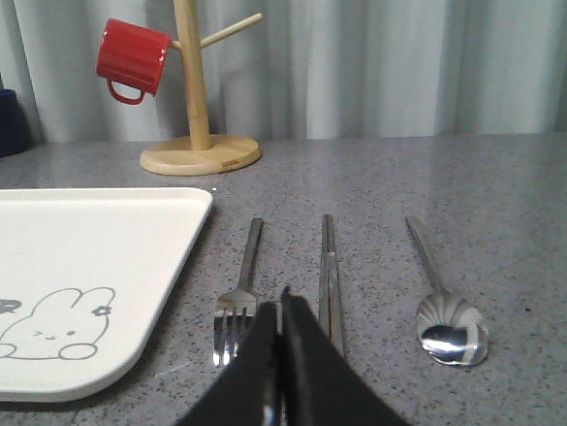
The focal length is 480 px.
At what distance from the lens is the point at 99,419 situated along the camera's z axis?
0.724 feet

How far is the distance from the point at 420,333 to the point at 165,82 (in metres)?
0.519

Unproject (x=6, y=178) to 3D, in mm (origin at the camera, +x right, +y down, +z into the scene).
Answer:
(-317, -40, 543)

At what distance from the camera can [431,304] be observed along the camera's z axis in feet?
0.935

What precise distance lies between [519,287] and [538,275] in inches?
0.90

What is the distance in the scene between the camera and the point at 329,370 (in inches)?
3.21

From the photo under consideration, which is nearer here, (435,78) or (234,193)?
(234,193)

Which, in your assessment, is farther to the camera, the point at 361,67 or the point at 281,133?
the point at 281,133

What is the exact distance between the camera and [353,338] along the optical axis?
26.9 centimetres

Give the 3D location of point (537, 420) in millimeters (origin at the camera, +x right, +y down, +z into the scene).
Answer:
(111, 91, 214)

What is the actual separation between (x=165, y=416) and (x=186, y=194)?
0.262 m

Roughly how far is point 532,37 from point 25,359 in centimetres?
63.4

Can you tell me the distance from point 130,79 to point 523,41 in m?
0.478

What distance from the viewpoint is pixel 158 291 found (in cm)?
29.7

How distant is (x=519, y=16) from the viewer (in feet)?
1.934

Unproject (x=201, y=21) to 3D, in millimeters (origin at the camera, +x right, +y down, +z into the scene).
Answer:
(-109, -252, 627)

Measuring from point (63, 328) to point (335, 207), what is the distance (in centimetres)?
24.9

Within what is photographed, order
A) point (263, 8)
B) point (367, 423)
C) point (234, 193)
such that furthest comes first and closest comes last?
point (263, 8)
point (234, 193)
point (367, 423)

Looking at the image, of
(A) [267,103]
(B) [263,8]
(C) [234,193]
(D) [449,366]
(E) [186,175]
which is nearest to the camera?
(D) [449,366]

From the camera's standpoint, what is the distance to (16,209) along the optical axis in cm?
45.0

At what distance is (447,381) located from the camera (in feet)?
0.779

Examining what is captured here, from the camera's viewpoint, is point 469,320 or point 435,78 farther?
point 435,78

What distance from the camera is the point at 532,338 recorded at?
0.872 ft
